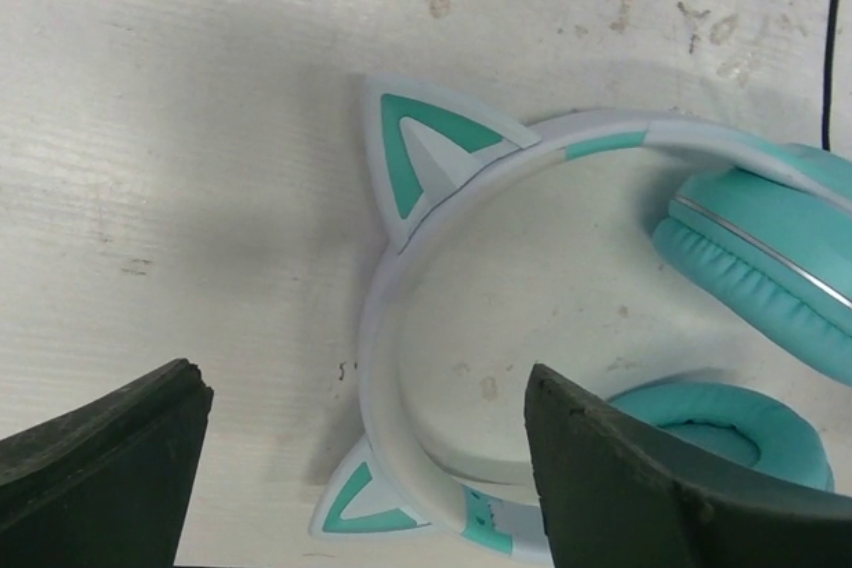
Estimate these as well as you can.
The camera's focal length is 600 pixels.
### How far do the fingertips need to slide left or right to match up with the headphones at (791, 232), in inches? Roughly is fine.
5 inches right.

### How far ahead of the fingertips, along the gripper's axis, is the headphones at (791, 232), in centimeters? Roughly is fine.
Estimated 4 centimeters.

